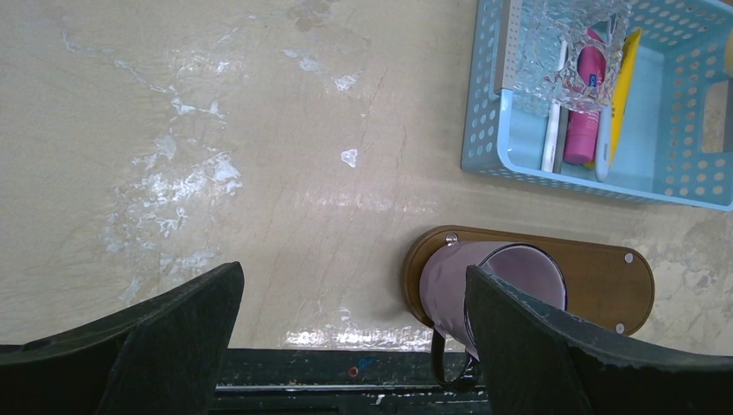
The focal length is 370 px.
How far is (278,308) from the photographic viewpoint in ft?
1.084

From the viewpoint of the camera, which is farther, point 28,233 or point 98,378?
point 28,233

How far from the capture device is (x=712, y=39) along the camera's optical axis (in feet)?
1.354

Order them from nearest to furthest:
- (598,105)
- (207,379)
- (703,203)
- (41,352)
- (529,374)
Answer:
(41,352)
(529,374)
(207,379)
(598,105)
(703,203)

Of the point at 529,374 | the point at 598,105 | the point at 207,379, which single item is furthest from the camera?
the point at 598,105

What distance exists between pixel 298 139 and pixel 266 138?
2.8 centimetres

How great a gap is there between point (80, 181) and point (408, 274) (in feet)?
0.907

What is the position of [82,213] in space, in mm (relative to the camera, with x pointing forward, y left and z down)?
(288, 225, 3)

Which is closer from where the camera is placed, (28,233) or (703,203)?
(28,233)

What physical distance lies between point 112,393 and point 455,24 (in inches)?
16.01

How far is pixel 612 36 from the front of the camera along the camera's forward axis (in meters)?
0.383

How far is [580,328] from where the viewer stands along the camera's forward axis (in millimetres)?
83

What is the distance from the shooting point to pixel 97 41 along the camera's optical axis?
0.291m

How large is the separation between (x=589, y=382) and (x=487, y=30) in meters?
0.360

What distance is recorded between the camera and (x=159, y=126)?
30.3cm

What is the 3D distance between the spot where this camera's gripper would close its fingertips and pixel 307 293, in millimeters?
203

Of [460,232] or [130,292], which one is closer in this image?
[130,292]

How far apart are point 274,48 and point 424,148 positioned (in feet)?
0.547

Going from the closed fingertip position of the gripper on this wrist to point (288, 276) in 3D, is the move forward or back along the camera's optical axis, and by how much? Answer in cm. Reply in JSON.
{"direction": "forward", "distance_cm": 18.4}

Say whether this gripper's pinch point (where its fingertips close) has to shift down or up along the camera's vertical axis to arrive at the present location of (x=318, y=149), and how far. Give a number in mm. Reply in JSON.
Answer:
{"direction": "up", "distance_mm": 79}

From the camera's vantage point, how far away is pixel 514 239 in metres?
0.372

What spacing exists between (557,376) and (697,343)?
0.580m

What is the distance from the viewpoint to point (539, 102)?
0.407 metres

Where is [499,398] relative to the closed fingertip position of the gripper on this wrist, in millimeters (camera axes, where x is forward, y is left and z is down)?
(-39, -45, 31)

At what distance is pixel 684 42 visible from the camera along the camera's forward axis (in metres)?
0.435

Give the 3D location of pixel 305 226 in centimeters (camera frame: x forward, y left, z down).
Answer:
(33.7, 5.9, 1.6)

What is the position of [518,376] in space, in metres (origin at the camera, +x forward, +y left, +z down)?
(0.096, -0.038, 0.043)
